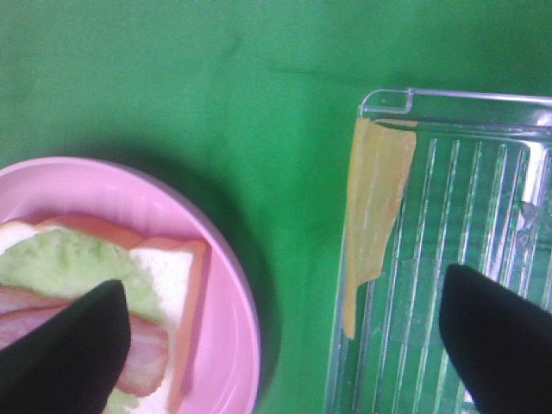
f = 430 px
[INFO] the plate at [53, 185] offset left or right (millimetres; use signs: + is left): +130
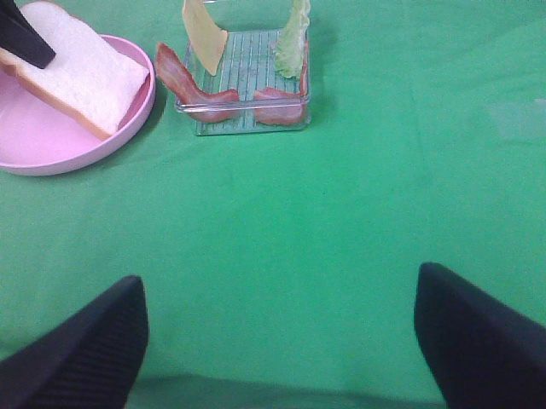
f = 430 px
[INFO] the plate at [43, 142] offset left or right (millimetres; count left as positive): +236
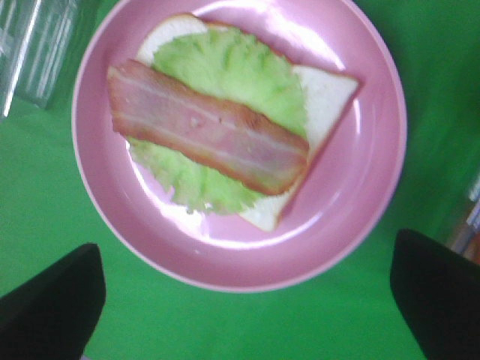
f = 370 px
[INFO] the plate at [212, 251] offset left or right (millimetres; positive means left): +17
